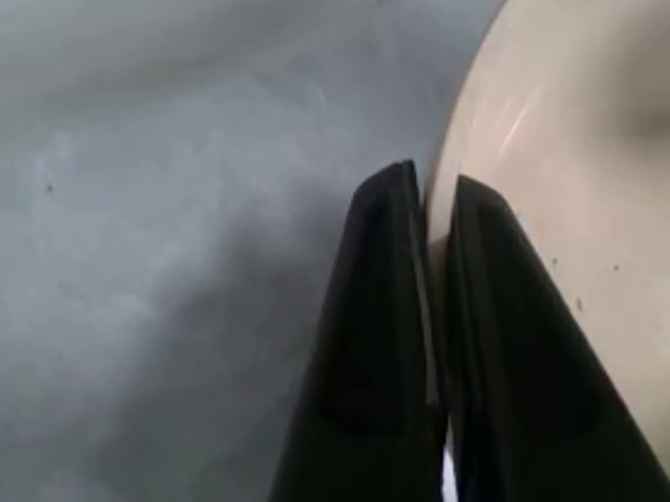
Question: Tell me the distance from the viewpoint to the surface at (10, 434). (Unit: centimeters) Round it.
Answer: 68cm or so.

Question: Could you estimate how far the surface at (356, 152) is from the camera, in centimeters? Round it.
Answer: The depth is 66cm.

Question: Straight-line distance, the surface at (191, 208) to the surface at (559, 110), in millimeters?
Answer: My estimate is 531mm.

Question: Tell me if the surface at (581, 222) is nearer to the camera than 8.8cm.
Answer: no

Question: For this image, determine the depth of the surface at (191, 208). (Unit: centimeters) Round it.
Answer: 66cm, roughly.

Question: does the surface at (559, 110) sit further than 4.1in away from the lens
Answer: yes

